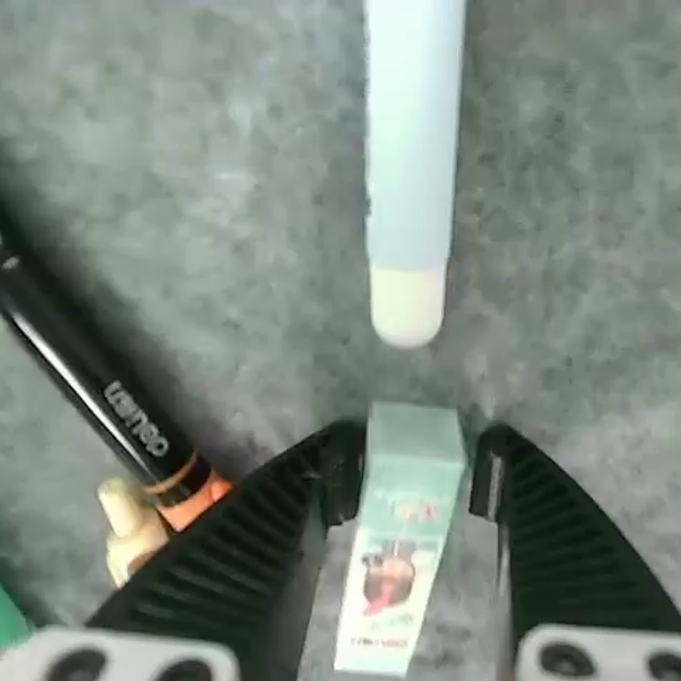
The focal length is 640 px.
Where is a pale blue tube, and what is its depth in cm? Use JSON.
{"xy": [410, 170], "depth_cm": 8.5}
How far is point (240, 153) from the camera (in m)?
0.093
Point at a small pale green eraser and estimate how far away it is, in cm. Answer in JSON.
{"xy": [402, 546], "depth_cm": 11.2}
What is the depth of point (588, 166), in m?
0.095
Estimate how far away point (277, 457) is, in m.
0.110
